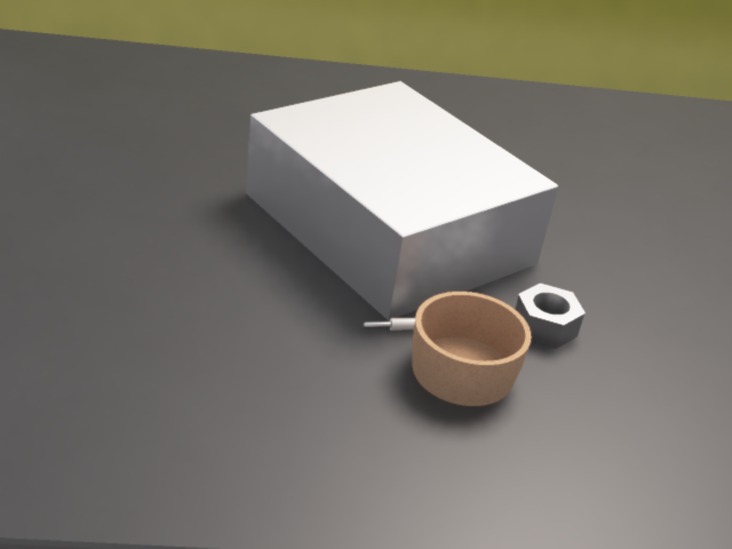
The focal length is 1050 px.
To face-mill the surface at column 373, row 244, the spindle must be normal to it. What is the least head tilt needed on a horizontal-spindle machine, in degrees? 0
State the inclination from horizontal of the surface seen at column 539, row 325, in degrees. 90
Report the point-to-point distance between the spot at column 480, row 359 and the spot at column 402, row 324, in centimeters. 5.6
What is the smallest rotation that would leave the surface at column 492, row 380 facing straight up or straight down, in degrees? 86
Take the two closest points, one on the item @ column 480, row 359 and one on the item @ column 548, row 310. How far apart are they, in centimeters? 2.3
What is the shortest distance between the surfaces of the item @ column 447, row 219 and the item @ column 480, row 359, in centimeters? 2.7
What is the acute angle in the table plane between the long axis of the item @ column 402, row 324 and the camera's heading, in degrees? 74
